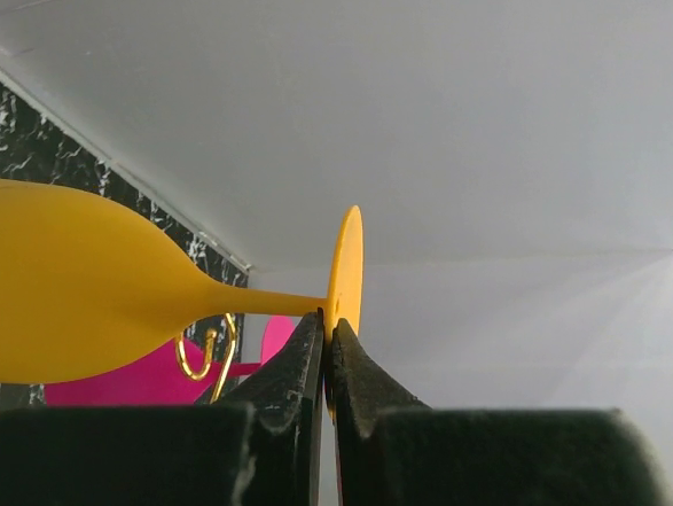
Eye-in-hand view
- Can you tell how far the surface at column 24, row 199 is from the camera? Round it. Tell me briefly.
- Its depth is about 0.15 meters.
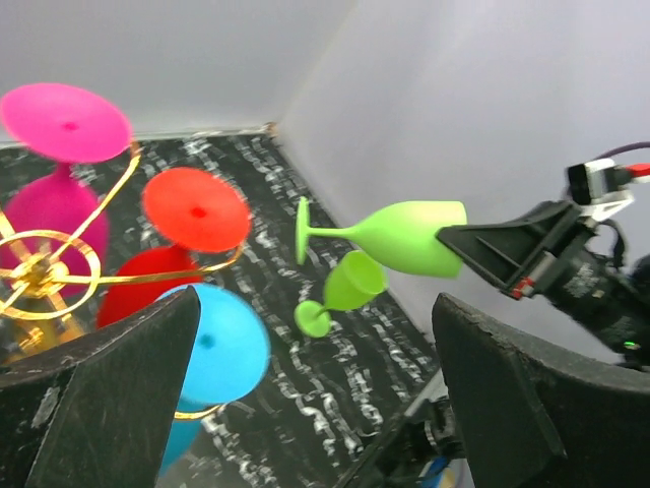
- Can you tell how far the surface at column 533, row 184 is from the camera? Round it. Tell me briefly.
- Its depth is about 0.72 meters.
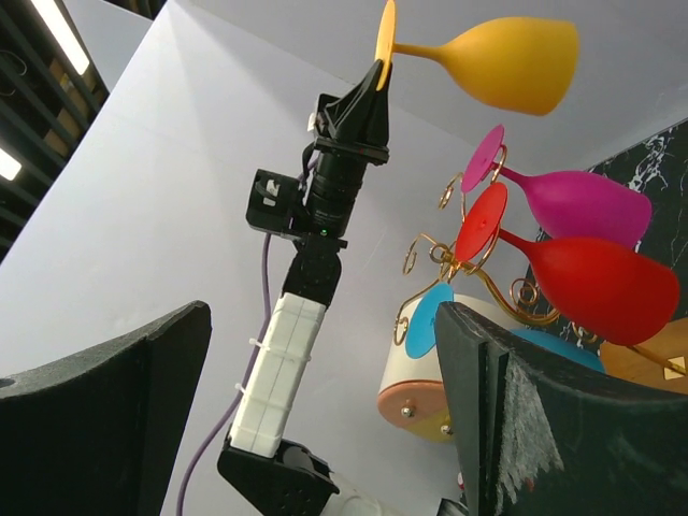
- Can you tell how far the surface at column 53, row 353 is from the camera? Round it. Tell me briefly.
- Its depth is about 0.74 meters.
